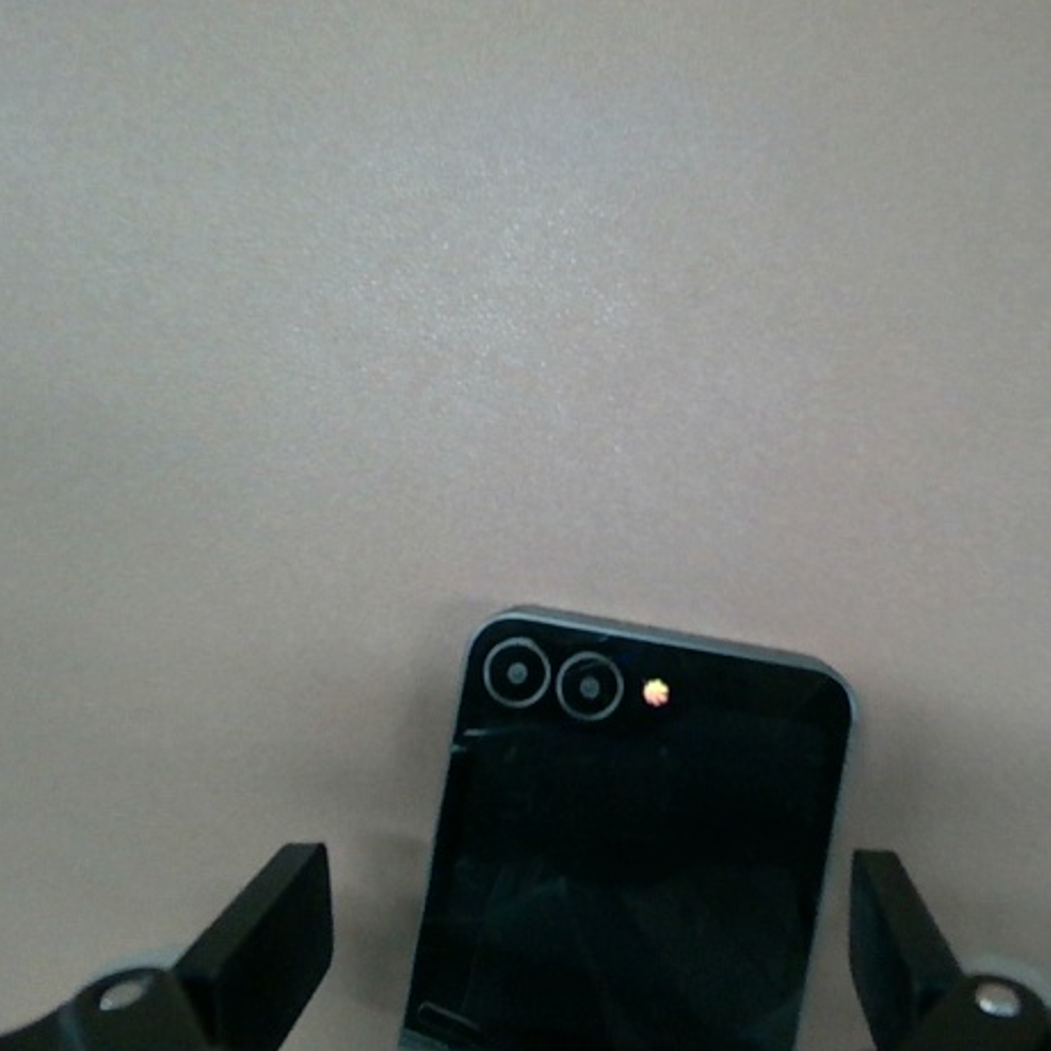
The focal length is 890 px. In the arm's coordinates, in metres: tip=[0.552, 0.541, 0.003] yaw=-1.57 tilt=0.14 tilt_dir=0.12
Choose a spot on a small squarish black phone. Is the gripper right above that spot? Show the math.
Small squarish black phone: pixel (640, 876)
Where the gripper would land: (598, 871)
Gap right in the picture ≈ 0.008 m
Gap up in the picture ≈ 0.001 m
Picture right, in the arm's axes = (cos(yaw), sin(yaw)) = (cos(-1.57), sin(-1.57)) = (0.001, -1.000)
Picture up, in the arm's axes = (-sin(yaw), cos(yaw)) = (1.000, 0.001)
Move = gap right × picture right + gap up × picture up = 0.008 × (0.001, -1.000) + 0.001 × (1.000, 0.001) = (0.001, -0.008) m
New position = tip + move = (0.552, 0.541) + (0.001, -0.008) = (0.553, 0.533) m
Distance to move = √(0.001² + (-0.008)²) = 0.008 m
Lined up (within 0.02 m)? 0.008 < 0.02, so yes
